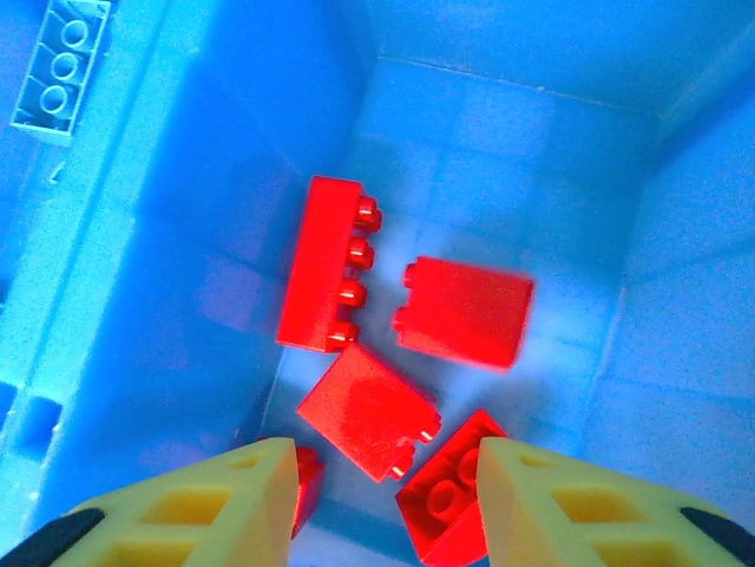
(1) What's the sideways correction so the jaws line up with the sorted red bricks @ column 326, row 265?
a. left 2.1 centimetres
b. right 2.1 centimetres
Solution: a
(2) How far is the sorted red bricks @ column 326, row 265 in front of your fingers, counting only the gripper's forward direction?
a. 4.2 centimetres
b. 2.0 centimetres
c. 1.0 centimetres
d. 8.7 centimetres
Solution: d
